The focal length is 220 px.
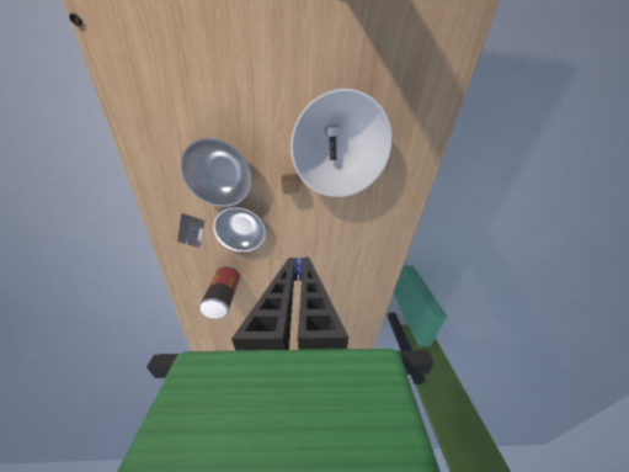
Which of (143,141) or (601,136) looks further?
(601,136)

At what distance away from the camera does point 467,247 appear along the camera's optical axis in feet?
4.803

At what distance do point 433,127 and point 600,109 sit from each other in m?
1.362

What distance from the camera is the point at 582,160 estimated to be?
3.912 ft

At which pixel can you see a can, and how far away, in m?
[220,292], 0.520 m

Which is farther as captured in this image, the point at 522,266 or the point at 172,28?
the point at 522,266

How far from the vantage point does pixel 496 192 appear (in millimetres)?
1268

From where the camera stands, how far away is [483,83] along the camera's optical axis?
3.231 ft

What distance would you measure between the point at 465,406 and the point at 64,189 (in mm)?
2614

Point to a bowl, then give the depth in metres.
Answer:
(353, 143), 0.447 metres

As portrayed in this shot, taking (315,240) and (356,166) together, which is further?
(315,240)

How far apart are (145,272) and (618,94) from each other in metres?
2.740

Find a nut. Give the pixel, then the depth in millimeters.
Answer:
[73, 19], 336 millimeters

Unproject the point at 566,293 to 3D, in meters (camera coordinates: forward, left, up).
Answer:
(1.754, -2.019, -0.459)

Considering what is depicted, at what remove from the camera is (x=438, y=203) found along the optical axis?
1288mm

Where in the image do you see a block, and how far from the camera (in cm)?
(289,184), 44.9 cm

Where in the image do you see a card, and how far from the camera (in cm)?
(191, 231), 53.9 cm

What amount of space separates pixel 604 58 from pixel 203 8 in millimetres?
1628

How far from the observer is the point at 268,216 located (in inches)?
20.80

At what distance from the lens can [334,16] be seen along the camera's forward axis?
35.0 centimetres

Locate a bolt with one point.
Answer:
[332, 144]

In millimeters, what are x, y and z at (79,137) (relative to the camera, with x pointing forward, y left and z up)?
(1024, 1097, 462)

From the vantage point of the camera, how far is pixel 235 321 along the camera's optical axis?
0.719m
